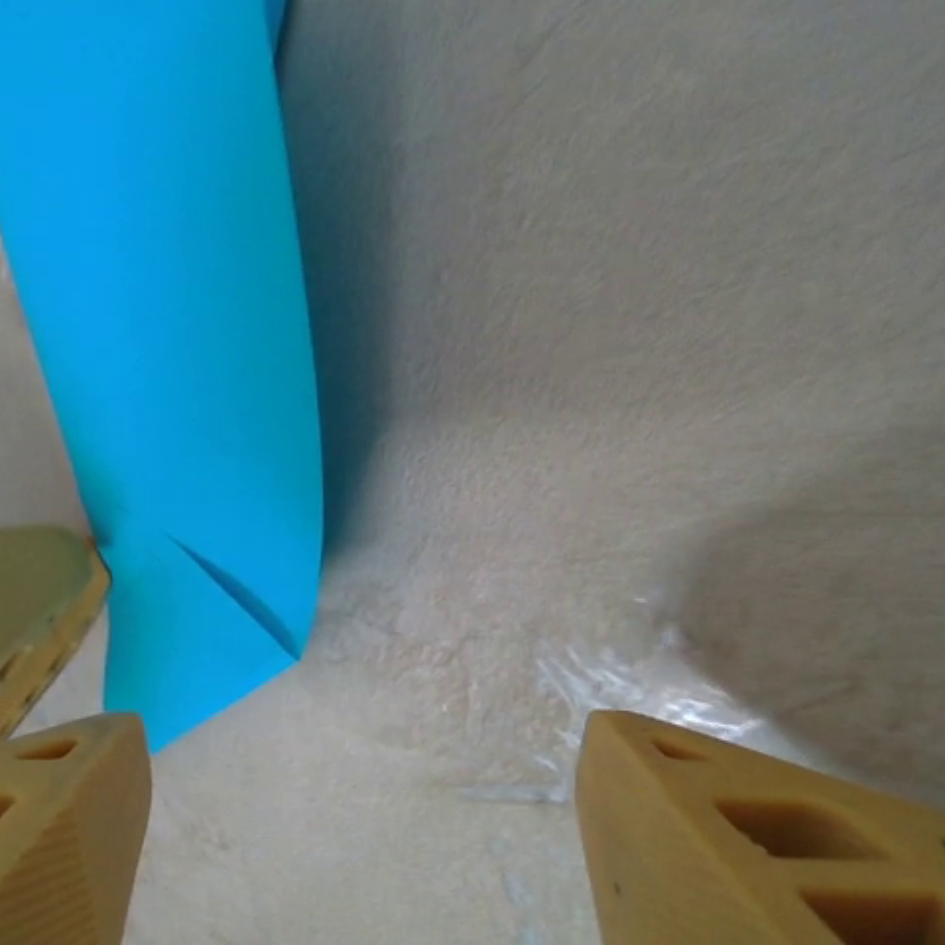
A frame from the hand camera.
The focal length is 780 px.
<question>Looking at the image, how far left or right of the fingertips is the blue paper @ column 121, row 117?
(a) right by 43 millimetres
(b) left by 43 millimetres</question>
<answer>(b) left by 43 millimetres</answer>
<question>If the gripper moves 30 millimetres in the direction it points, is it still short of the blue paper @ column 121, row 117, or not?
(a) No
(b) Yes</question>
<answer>(b) Yes</answer>
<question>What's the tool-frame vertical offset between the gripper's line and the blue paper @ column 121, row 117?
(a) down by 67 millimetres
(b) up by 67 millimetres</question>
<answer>(b) up by 67 millimetres</answer>
